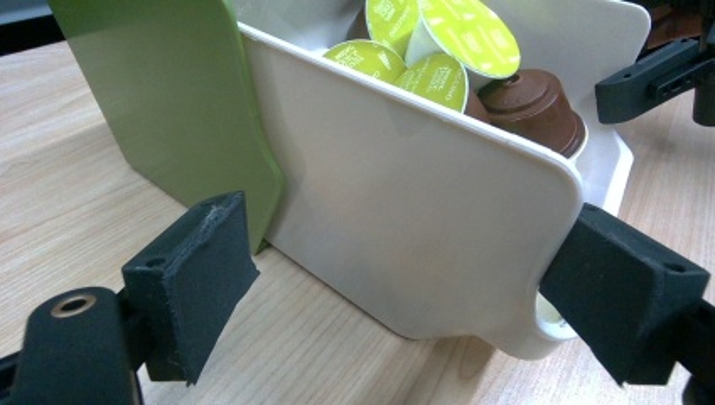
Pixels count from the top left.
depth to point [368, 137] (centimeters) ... 9.1
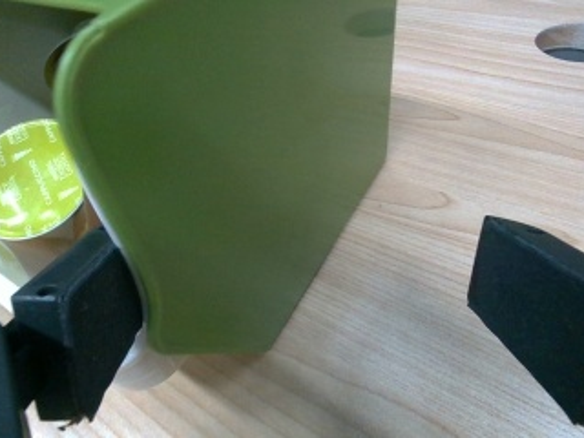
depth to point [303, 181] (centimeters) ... 13.1
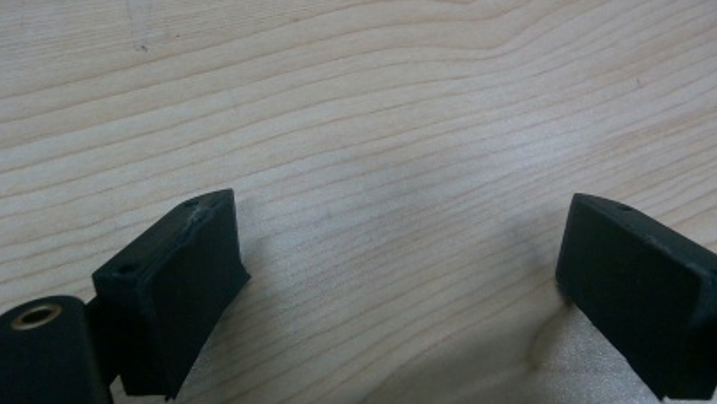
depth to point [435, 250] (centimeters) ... 10.4
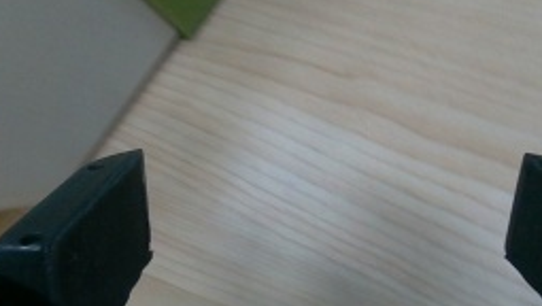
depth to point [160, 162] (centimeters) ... 19.4
